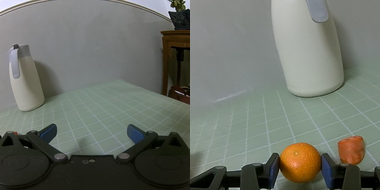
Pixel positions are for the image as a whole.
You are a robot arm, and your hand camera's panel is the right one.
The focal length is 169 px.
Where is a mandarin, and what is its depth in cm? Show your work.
Pixel: (300, 165)
Edge pixels: (300, 142), (300, 183)
Size in the image = 183 - 142 = 41 px
Real size ≈ 3.5 cm
Depth = focal length · real size / size in the image = 169 · 3.5 / 41 = 14.4 cm
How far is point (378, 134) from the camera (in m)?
0.202
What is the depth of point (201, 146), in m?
0.276
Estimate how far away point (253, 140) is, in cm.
25.7
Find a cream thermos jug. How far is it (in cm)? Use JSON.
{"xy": [309, 51], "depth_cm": 28.4}
